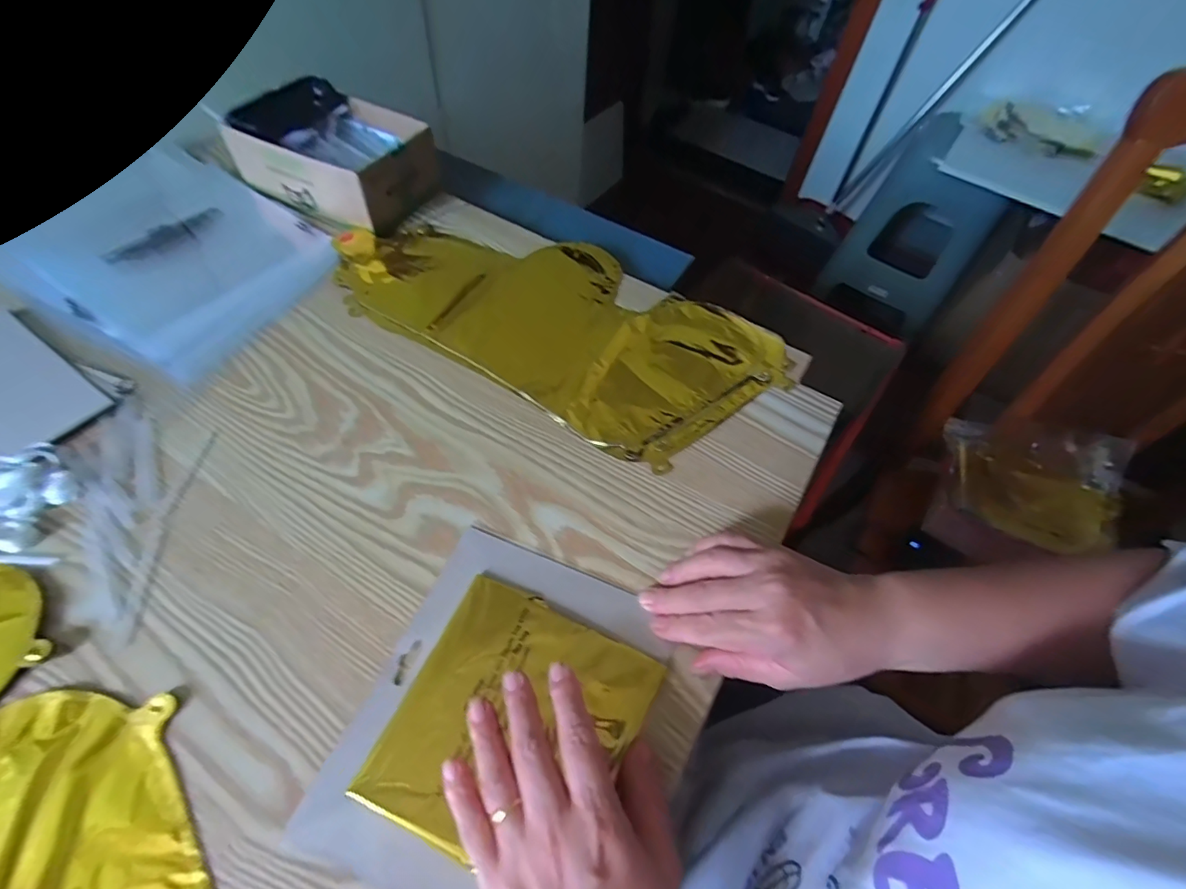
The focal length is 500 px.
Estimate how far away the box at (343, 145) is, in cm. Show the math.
Opposite edges: (228, 112), (428, 198)
Physical size ≈ 24.1 cm
Size in pixels = √((428 − 228)² + (198 − 112)²) = 218 px
Distance = focal length × physical size / size in pixels = 500 × 24.1 / 218 = 55.3 cm
